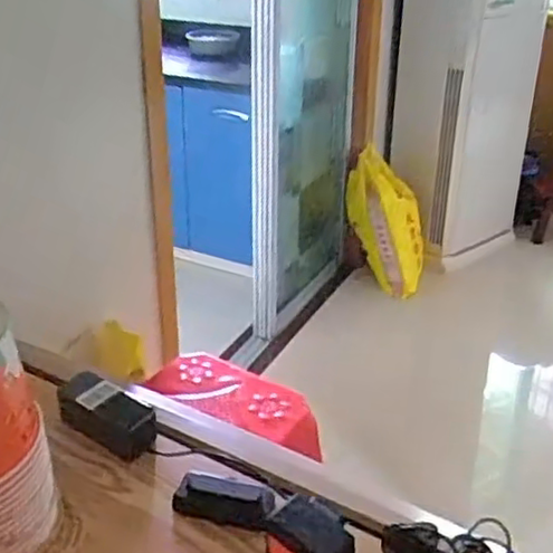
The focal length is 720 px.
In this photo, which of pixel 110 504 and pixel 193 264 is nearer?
pixel 110 504

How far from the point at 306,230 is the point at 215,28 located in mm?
843

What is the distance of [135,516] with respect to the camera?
788mm

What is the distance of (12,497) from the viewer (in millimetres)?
682

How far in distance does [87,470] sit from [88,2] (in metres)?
0.873

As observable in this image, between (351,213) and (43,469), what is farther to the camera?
(351,213)

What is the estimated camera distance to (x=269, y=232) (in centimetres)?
226.4

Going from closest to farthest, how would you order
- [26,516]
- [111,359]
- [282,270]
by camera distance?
[26,516] → [111,359] → [282,270]

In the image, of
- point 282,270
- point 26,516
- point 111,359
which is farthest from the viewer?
point 282,270

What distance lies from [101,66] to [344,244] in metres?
1.168

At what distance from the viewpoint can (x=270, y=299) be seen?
7.668ft

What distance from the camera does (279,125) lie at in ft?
6.901

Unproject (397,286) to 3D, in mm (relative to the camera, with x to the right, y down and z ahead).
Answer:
(410, 30, 2490)

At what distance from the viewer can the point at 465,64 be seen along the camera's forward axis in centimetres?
236.7

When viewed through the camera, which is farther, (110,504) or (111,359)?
(111,359)

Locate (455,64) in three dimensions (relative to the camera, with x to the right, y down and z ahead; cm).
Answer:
(58.6, -69.7, 233.2)

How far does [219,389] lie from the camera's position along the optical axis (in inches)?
48.27

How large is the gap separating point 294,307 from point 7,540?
1.737 metres

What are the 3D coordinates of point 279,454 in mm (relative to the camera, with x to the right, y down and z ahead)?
(3, 208, 870)

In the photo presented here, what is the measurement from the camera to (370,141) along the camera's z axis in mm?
2340

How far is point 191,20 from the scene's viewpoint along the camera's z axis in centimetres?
256.7

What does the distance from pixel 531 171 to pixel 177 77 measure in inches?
55.78

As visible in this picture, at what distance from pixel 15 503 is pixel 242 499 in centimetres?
23.2
